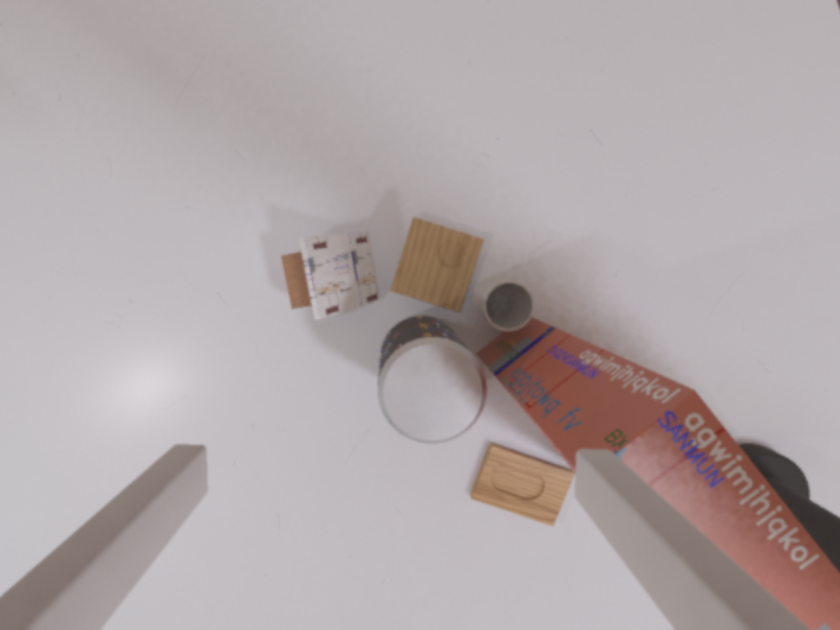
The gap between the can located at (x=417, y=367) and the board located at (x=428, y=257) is 11 mm.
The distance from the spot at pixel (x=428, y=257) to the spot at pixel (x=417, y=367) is 126 mm.
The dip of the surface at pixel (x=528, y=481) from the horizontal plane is 0°.
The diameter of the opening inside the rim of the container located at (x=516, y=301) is 35 mm.
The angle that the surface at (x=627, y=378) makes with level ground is 90°.
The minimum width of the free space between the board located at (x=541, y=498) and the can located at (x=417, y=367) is 67 mm.
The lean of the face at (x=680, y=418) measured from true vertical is 90°.
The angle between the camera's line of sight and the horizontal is 81°.
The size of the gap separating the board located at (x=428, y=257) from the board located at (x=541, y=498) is 125 mm.
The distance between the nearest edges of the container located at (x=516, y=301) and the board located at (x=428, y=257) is 6 mm.
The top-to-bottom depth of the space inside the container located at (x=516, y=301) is 56 mm.
